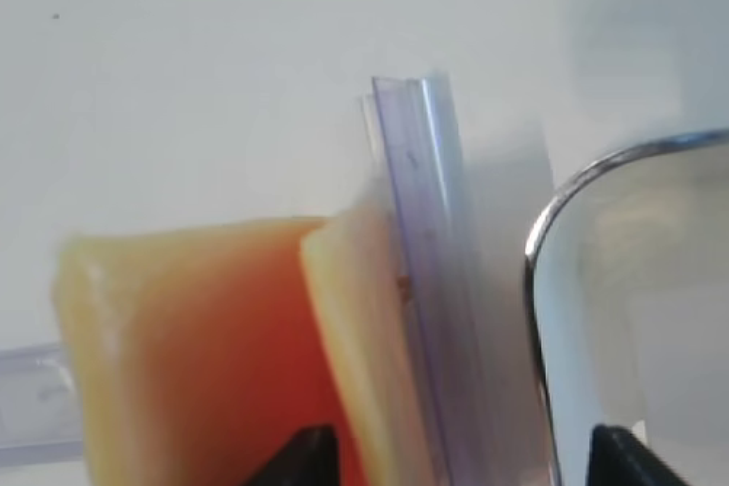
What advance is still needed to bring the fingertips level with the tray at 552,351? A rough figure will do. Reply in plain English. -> The forward distance from the fingertips along the tool axis to the tray at 552,351 is 6 cm.
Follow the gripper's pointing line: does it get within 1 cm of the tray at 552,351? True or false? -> false
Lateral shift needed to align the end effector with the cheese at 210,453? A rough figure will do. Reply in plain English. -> Relative to the jaws, the side-to-side position of the cheese at 210,453 is 4 cm left.
